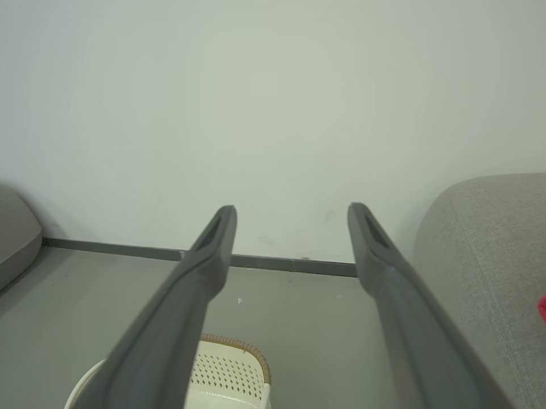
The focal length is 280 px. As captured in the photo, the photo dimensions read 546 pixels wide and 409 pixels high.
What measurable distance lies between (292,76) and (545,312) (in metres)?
0.449

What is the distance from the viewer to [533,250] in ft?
0.883

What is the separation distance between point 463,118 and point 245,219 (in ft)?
1.631

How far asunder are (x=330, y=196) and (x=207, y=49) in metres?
0.370

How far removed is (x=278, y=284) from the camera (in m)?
0.754

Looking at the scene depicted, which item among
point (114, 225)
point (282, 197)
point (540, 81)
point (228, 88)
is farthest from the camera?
point (114, 225)

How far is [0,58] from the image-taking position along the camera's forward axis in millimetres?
657

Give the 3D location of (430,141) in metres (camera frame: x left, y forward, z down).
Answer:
(-0.270, 0.475, -0.107)

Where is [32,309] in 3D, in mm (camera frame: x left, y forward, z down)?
(705, 811, 310)

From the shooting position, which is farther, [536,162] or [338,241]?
[338,241]

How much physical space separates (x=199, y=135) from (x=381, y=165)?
382 mm

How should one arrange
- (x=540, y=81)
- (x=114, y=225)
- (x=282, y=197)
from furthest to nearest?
(x=114, y=225), (x=282, y=197), (x=540, y=81)

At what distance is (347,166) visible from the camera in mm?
552

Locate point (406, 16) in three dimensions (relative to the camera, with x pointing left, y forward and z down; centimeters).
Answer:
(-18.8, 38.5, -26.5)

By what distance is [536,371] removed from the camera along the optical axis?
0.649 feet

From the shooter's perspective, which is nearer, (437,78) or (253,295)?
(437,78)

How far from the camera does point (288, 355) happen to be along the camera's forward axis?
587mm

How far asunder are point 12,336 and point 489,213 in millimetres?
1096

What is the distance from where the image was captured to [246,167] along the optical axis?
0.626 meters

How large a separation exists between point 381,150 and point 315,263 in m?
0.354

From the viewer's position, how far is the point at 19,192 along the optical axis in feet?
3.172

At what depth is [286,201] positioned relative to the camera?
649 mm

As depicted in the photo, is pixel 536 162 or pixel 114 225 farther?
pixel 114 225
